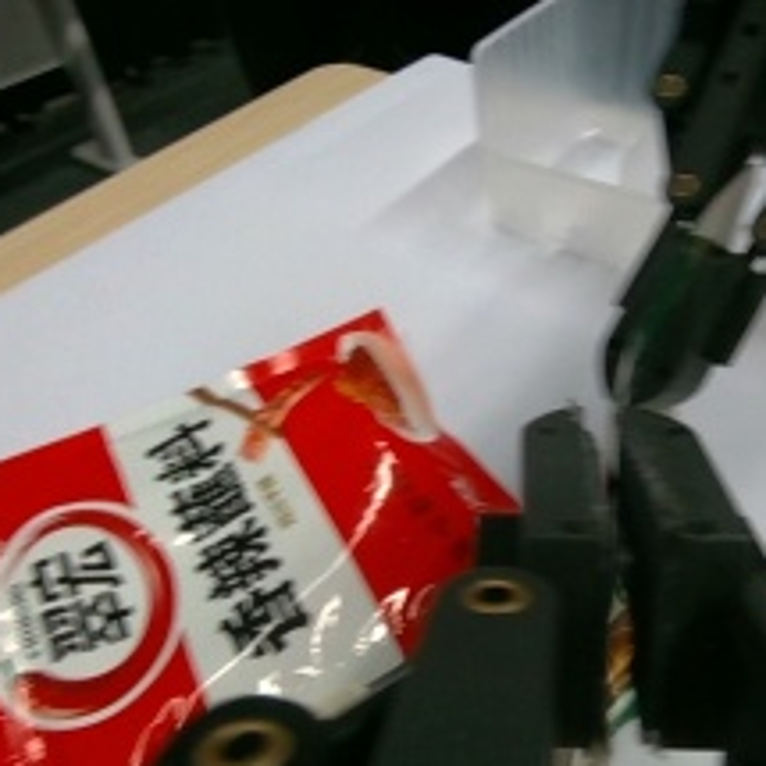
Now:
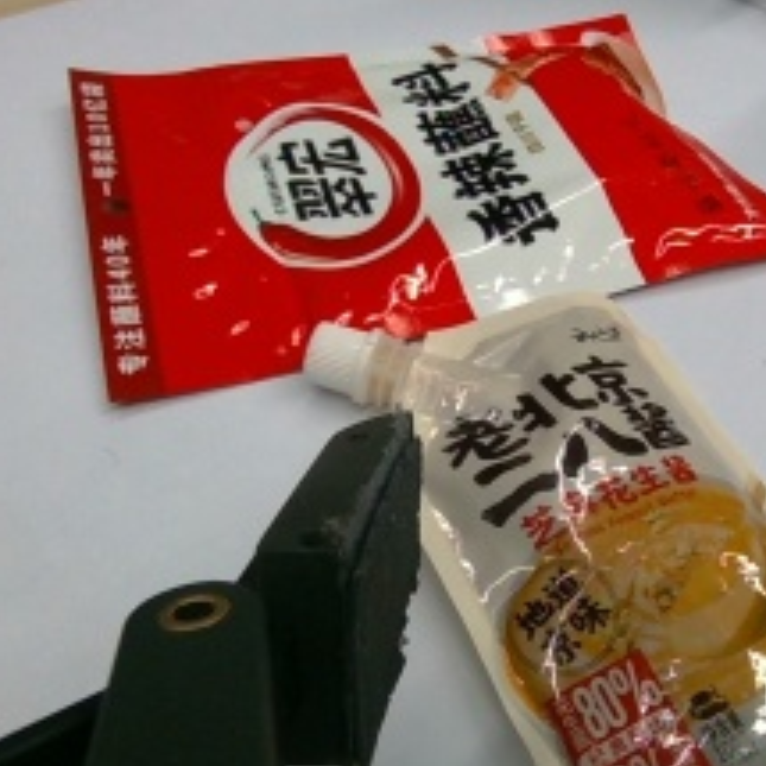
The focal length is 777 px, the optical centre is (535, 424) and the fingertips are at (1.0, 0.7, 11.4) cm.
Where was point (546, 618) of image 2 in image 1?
out of view
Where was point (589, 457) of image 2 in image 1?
out of view
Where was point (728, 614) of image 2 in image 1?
out of view
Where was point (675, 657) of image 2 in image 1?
out of view
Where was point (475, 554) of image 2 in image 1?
out of view
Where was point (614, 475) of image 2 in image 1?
out of view
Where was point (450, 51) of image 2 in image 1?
[208, 394]
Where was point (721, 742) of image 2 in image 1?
out of view
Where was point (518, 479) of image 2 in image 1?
out of view
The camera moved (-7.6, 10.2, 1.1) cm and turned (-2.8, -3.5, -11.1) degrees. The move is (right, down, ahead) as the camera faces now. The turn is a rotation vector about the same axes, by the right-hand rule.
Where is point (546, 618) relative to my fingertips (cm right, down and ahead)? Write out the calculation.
Match in image 1: out of view, so can't triangulate
Estimated depth: about 16.4 cm
Right of the camera = (x - centre x) * depth / focal length = (546 - 535) * 16.4 / 777 = 0.2 cm
Down from the camera = (y - centre y) * depth / focal length = (618 - 424) * 16.4 / 777 = 4.1 cm
From the fingertips = (right, down, depth) - fingertips = (0.2, 4.1, 16.4) - (1.0, 0.7, 11.4) = (-0.8, 3.4, 5.0) cm
Between the fingers? no
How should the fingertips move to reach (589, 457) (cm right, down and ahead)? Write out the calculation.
Match in image 1: out of view, so can't triangulate
Estimated depth: about 18.5 cm
Right of the camera = (x - centre x) * depth / focal length = (589 - 535) * 18.5 / 777 = 1.3 cm
Down from the camera = (y - centre y) * depth / focal length = (457 - 424) * 18.5 / 777 = 0.8 cm
From the fingertips = (right, down, depth) - fingertips = (1.3, 0.8, 18.5) - (1.0, 0.7, 11.4) = (0.3, 0.1, 7.1) cm
Between the fingers? no
